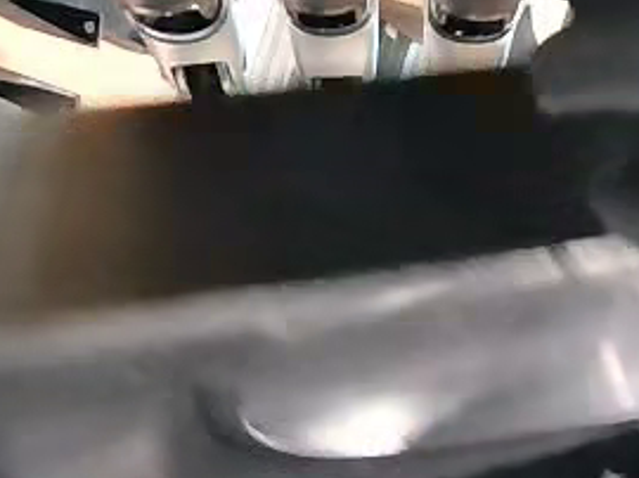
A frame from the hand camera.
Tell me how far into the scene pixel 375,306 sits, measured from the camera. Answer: 84 millimetres
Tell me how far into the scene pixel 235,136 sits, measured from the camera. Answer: 106 millimetres
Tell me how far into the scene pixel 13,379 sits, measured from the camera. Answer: 136 millimetres
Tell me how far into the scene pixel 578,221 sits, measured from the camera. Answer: 85 millimetres
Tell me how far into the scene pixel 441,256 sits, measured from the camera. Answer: 85 millimetres
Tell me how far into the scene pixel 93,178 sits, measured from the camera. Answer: 102 millimetres
